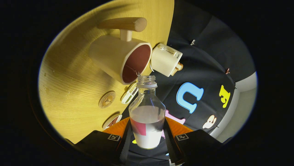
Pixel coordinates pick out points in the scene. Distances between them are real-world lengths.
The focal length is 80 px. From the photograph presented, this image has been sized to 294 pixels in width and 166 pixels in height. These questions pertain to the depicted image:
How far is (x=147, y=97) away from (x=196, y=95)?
814 millimetres

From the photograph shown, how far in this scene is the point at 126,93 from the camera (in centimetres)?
34.3

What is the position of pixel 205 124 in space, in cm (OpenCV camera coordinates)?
(72.3, 55.7, 62.9)

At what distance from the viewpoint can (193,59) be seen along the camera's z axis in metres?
0.818

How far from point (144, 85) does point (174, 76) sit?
73.1 cm

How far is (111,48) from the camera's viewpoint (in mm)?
75

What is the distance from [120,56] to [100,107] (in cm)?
23.4

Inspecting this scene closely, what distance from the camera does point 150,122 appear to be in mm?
95

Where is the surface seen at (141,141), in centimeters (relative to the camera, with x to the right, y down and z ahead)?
(-1.4, 12.4, 10.8)

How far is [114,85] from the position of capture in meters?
0.266

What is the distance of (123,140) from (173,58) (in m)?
0.406

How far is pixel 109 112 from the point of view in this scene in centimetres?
31.1

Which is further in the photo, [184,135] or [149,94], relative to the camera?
[149,94]

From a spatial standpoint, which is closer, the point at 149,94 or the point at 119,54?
the point at 119,54

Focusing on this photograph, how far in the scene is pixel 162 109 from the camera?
0.106 meters

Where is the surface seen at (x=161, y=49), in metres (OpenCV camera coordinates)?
(0.066, -0.226, 0.364)

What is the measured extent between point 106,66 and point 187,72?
857 millimetres

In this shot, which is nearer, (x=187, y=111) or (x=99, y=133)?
(x=99, y=133)

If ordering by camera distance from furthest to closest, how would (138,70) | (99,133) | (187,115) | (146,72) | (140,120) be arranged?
(187,115)
(146,72)
(138,70)
(140,120)
(99,133)

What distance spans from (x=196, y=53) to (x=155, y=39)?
862 millimetres

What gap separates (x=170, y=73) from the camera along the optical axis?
0.463 meters

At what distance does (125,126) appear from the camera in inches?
3.87

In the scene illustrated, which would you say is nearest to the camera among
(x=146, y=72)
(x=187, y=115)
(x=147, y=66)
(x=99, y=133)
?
(x=99, y=133)
